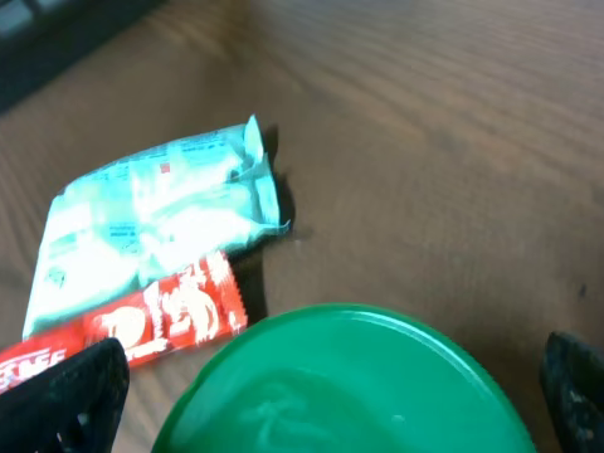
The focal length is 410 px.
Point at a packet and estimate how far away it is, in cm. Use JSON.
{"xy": [178, 203], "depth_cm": 19.0}
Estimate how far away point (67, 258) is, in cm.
17.6
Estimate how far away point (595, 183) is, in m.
0.176
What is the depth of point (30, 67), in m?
0.323
